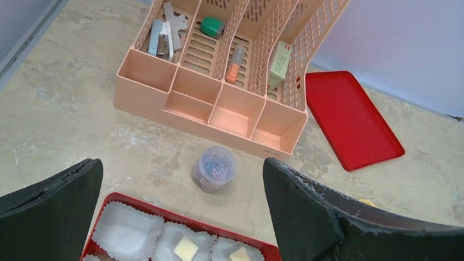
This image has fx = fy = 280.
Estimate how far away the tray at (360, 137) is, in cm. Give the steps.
Physical span ≈ 25.0 cm
Edge pixels: (324, 72), (376, 163)
Span in the image = sqrt((376 - 324)^2 + (163 - 72)^2) = 105 px
Distance = focal length * physical span / span in the image = 280 * 25.0 / 105 = 66.7 cm
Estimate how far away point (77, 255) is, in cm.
11.6
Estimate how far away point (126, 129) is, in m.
0.466
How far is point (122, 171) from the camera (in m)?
0.426
